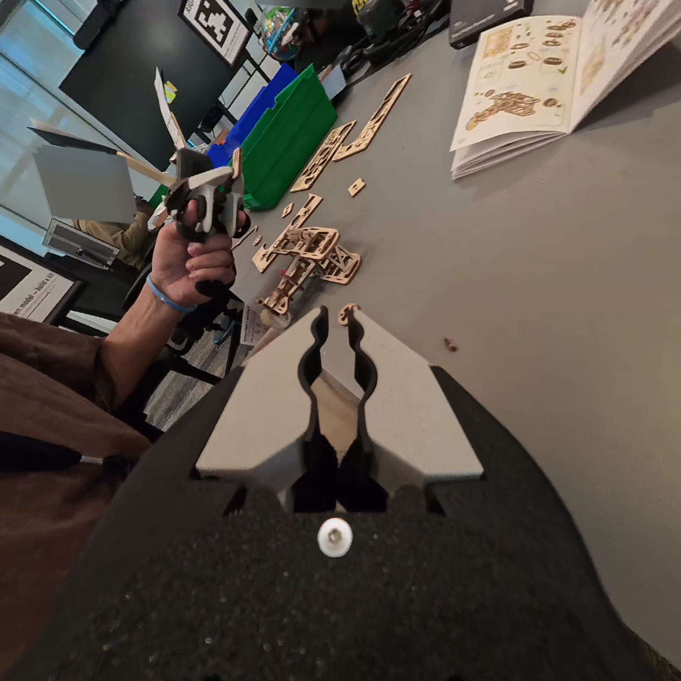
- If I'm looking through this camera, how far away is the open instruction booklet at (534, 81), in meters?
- approximately 0.247 meters
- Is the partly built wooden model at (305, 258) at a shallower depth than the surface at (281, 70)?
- yes
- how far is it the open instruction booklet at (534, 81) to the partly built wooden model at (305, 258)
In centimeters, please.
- approximately 25.6 centimeters
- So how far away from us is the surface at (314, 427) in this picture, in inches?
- approximately 3.0 inches
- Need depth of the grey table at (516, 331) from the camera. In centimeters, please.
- approximately 17.8 centimeters
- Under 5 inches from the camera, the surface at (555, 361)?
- no
